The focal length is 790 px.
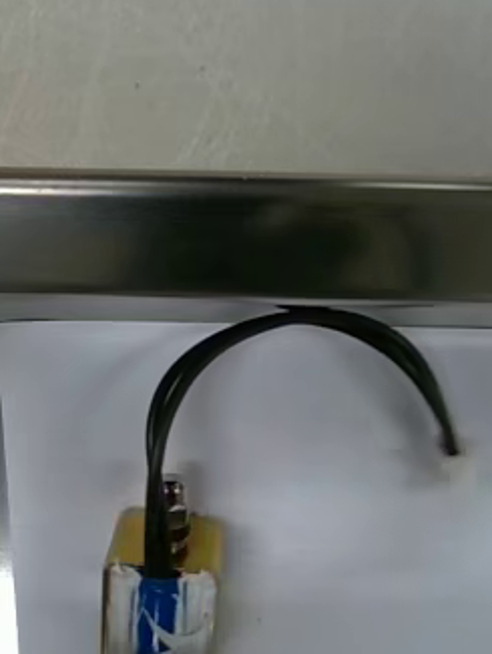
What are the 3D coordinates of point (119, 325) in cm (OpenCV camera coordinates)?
(-1.7, 0.0, 10.7)

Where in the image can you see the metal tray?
[231, 215]

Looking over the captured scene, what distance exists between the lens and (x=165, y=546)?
106 millimetres

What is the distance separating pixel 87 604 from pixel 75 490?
0.02 m

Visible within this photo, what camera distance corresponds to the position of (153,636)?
0.347 feet

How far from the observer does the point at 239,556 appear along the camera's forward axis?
4.67 inches

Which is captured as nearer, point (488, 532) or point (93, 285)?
point (93, 285)

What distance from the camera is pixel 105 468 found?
113mm

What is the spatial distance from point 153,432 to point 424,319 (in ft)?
0.13

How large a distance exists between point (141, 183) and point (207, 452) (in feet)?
0.17

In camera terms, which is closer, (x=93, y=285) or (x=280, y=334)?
(x=93, y=285)

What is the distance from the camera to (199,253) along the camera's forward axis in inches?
2.94

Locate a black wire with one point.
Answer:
(304, 315)

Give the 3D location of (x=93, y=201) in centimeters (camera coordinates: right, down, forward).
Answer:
(-1.4, -1.2, 7.2)

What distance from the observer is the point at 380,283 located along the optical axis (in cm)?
7.7

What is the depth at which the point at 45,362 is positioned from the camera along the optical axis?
0.11 meters

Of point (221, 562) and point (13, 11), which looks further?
point (221, 562)

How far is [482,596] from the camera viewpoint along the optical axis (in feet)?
0.41
